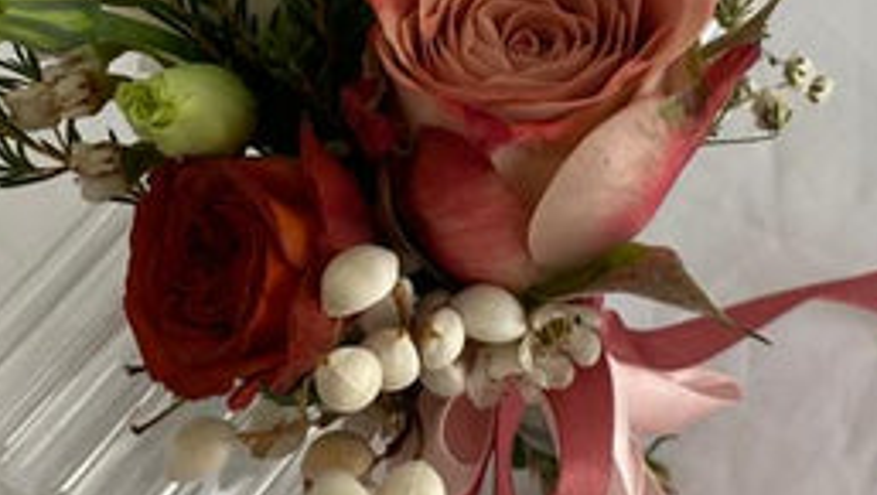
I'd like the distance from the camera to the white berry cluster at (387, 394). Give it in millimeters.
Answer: Depth: 435 mm.
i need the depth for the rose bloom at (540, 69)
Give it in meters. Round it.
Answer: I'd estimate 0.40 m.
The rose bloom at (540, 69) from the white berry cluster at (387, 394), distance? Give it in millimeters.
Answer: Approximately 56 mm.
